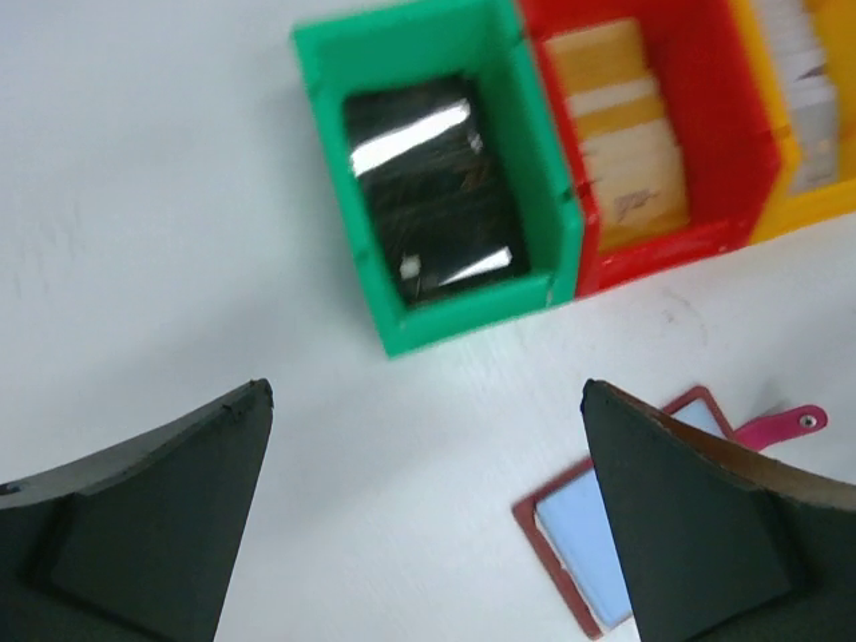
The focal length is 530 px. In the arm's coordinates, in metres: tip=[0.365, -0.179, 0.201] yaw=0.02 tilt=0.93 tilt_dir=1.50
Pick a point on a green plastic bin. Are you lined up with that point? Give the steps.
Green plastic bin: pixel (411, 43)
Where the gripper would land, going straight down: (393, 366)
Gap right in the picture ≈ 0.008 m
Gap up in the picture ≈ 0.190 m
Picture right, in the arm's axes = (cos(yaw), sin(yaw)) = (cos(0.02), sin(0.02)) = (1.000, 0.020)
Picture up, in the arm's axes = (-sin(yaw), cos(yaw)) = (-0.020, 1.000)
Move = gap right × picture right + gap up × picture up = 0.008 × (1.000, 0.020) + 0.190 × (-0.020, 1.000) = (0.004, 0.190) m
Goal = tip + move = (0.365, -0.179) + (0.004, 0.190) = (0.369, 0.011) m
Length of the move = √(0.004² + 0.190²) = 0.190 m
Lined up (within 0.02 m)? 0.190 ≥ 0.02, so no
